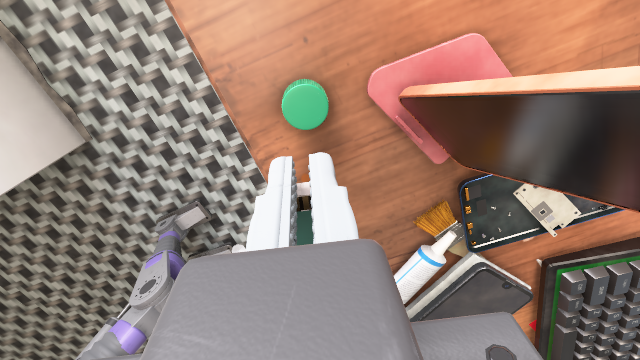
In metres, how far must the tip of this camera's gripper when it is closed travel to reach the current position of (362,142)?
0.095

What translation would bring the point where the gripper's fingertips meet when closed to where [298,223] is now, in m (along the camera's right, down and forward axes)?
(-0.002, 0.028, 0.001)

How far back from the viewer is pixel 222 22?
207mm

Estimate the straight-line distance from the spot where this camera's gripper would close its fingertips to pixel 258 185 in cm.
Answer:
95.8

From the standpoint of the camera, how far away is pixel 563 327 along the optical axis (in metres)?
0.332

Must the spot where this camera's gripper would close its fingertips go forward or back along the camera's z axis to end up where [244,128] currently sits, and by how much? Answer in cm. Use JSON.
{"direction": "forward", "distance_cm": 7.1}

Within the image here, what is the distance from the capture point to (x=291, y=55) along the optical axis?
0.716 feet

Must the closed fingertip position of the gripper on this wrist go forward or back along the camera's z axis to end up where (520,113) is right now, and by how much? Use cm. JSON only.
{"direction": "back", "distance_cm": 2.4}

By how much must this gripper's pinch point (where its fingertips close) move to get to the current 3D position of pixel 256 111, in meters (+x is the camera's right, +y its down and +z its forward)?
(-0.036, -0.044, 0.066)

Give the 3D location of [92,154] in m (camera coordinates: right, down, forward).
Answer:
(-0.706, -0.079, 1.018)

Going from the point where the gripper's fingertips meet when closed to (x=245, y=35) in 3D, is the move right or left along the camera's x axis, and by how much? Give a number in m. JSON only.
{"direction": "left", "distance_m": 0.039}

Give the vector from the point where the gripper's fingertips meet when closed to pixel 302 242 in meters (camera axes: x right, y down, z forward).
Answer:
(0.000, 0.039, 0.006)

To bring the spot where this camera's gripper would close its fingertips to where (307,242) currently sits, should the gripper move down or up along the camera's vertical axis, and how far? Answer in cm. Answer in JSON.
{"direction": "down", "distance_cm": 3.9}

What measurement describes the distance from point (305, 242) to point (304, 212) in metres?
0.019

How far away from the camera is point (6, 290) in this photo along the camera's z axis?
124.3cm

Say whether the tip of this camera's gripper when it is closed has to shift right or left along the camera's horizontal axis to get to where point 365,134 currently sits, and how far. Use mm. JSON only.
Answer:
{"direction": "right", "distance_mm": 43}

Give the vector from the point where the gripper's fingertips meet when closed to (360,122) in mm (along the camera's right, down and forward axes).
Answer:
(39, -37, 74)

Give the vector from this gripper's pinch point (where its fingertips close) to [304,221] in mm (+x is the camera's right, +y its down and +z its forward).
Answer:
(1, 27, 0)
